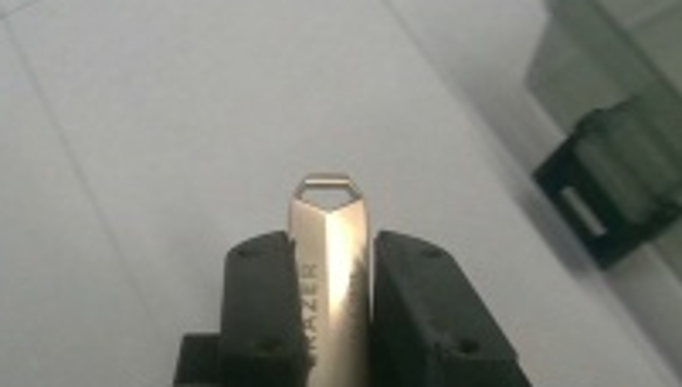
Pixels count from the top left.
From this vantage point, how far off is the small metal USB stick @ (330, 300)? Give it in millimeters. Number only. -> 96
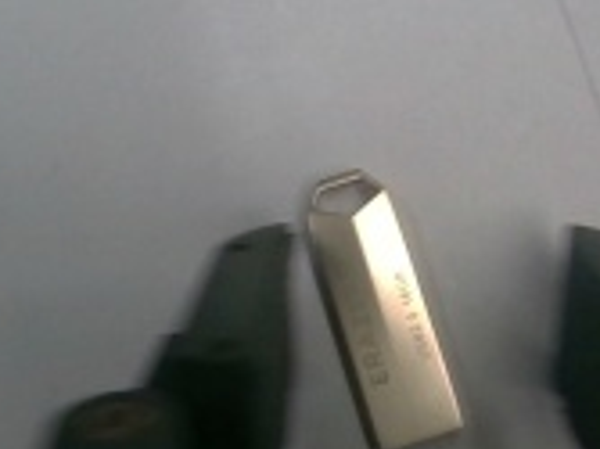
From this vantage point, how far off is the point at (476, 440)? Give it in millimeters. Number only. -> 106
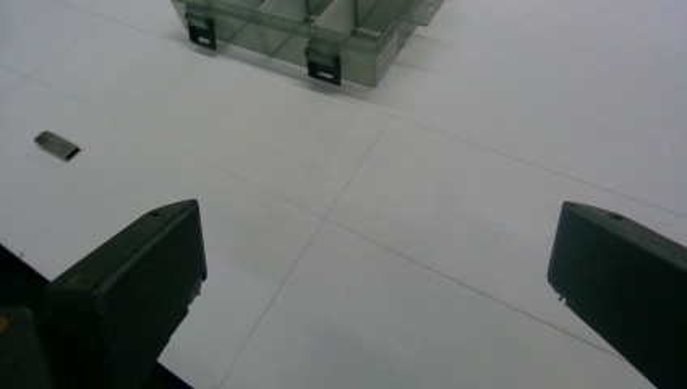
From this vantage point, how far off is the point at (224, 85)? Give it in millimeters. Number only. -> 281
